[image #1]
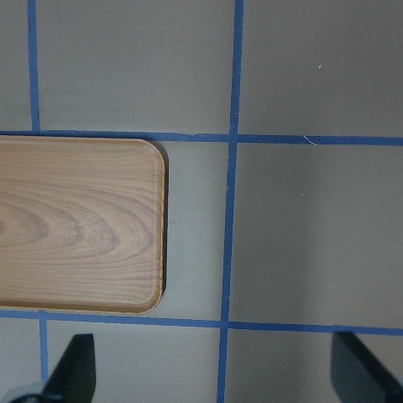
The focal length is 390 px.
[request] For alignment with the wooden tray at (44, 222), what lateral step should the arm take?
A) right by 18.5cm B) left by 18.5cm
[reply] B
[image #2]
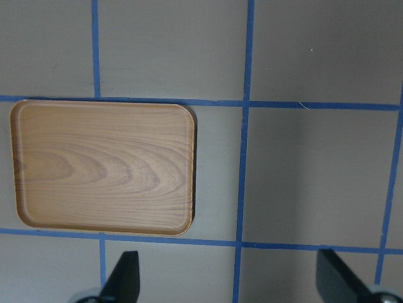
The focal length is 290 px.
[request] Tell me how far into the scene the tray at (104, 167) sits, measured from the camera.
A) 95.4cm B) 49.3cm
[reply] B
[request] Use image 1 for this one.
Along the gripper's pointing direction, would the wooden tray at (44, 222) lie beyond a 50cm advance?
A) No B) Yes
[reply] A
